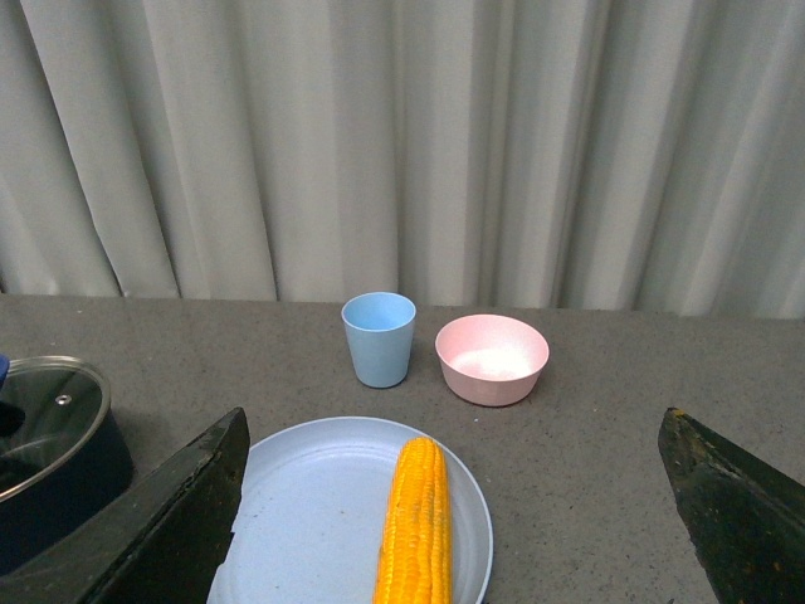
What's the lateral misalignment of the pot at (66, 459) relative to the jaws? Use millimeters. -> 251 millimeters to the left
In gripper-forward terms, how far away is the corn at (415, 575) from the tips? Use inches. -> roughly 4.3 inches
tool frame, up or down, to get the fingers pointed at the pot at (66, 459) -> down
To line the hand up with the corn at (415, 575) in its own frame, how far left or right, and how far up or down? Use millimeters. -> 1 millimeter to the left, 230 millimeters down
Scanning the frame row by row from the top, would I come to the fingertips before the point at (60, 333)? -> no
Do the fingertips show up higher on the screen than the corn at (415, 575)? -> yes
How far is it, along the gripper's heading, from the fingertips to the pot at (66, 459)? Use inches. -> roughly 7.0 inches
